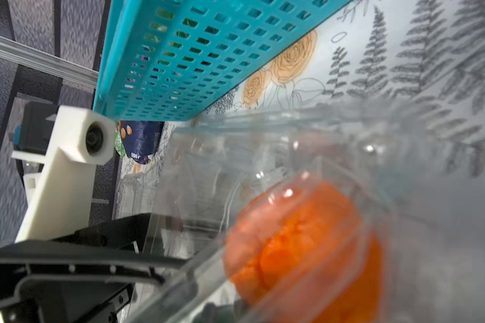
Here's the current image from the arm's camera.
TCP correction for the teal basket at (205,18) (cm) = left: 1, up: 10
forward reach from fingertips to the teal basket (cm) = 9
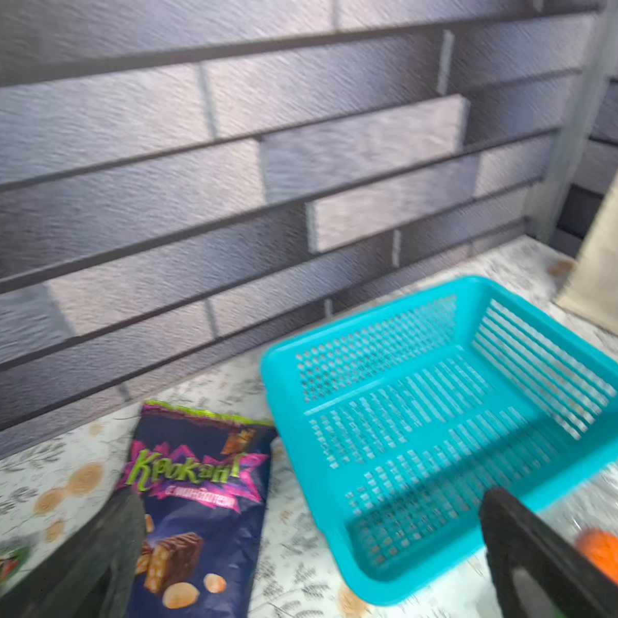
forward reach from fingertips to the snack bag at (197,466) (cm) = 19
